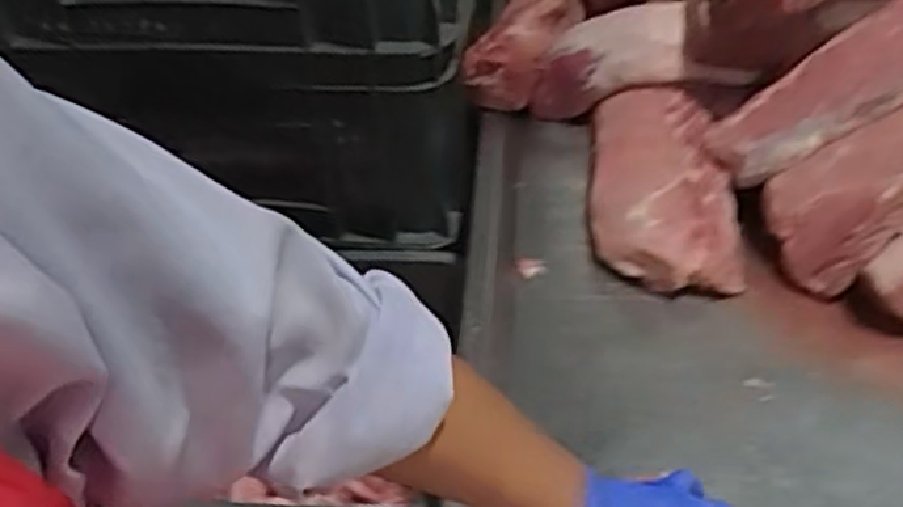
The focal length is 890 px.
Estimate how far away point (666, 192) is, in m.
0.916
